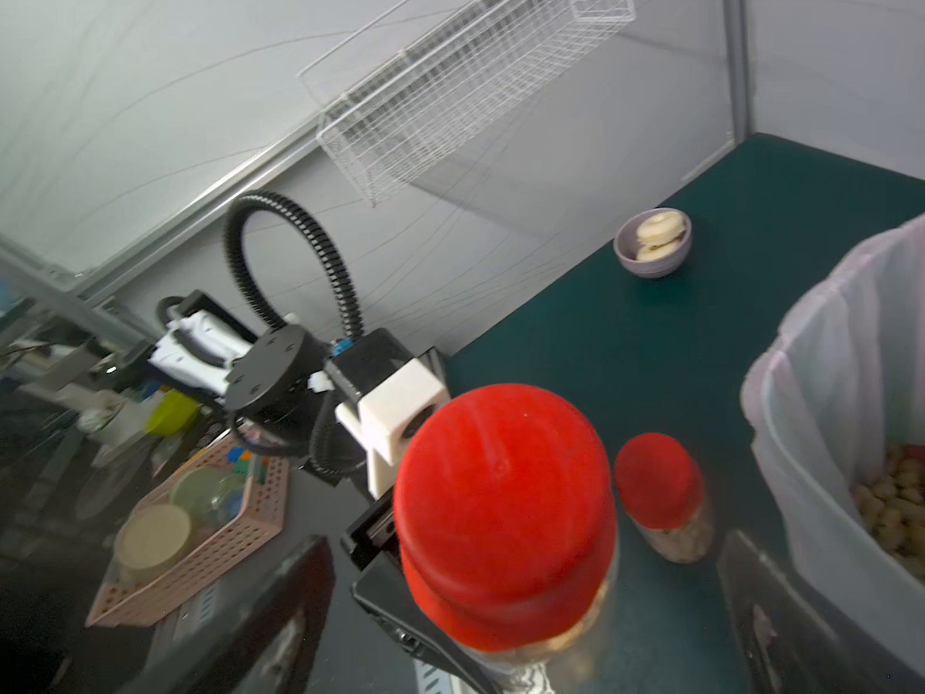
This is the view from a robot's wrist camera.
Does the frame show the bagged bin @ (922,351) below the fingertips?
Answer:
No.
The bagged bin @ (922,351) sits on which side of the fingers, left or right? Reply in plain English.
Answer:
The side of the gripper that the bagged bin @ (922,351) is on is the right.
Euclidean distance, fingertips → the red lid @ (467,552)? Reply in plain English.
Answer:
The separation between the fingertips and the red lid @ (467,552) measures 16 millimeters.
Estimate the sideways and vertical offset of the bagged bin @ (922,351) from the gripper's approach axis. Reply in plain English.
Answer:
In the tool frame, pointing the fingers straight at the bagged bin @ (922,351) calls for a shift of 255 millimeters to the right and 37 millimeters down.
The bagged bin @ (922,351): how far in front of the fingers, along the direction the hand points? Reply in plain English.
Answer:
The approach depth from the fingertips to the bagged bin @ (922,351) is about 162 millimeters.
